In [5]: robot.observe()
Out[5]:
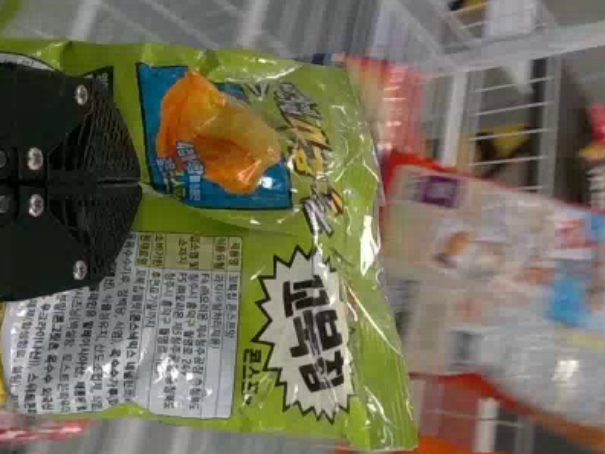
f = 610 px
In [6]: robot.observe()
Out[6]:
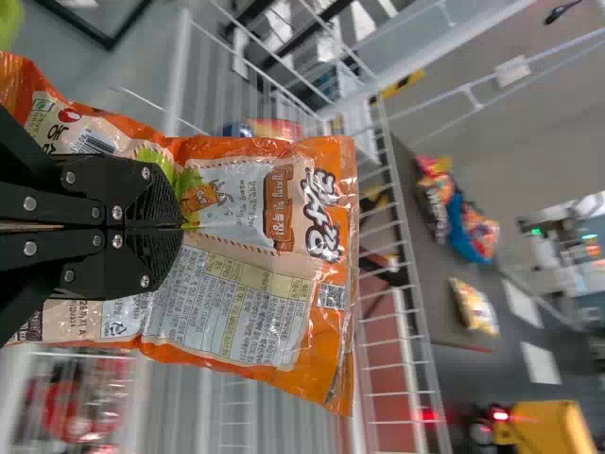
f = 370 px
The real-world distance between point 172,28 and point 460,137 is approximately 57.2 inches.
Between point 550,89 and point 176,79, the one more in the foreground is point 176,79.
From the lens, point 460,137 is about 66.7 inches away.
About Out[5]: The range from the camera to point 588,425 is 14.7 inches.
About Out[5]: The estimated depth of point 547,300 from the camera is 15.3 inches.
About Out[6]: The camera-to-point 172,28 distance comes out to 69.6 inches.
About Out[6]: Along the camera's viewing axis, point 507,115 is 62.0 inches out.
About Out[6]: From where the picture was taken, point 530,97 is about 59.3 inches away.
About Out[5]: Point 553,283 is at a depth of 15.4 inches.
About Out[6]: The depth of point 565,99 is 57.6 inches.
